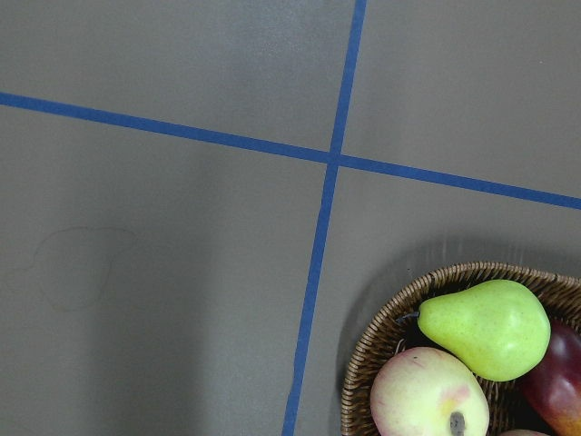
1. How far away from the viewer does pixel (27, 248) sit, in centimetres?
roughly 33.8 centimetres
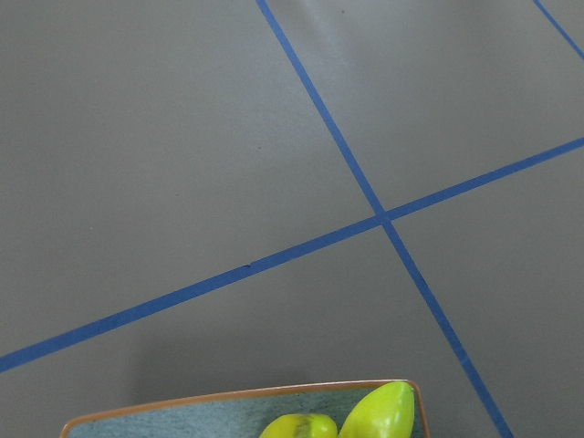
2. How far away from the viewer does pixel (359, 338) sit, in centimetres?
roughly 34.0 centimetres
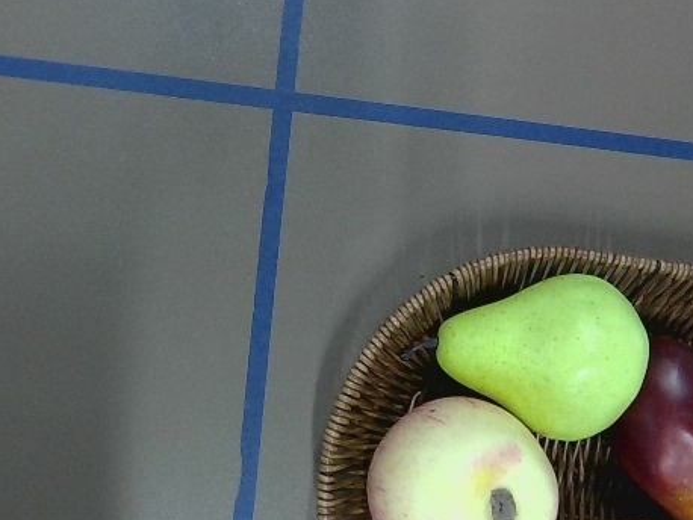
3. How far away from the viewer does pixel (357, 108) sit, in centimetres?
roughly 36.7 centimetres
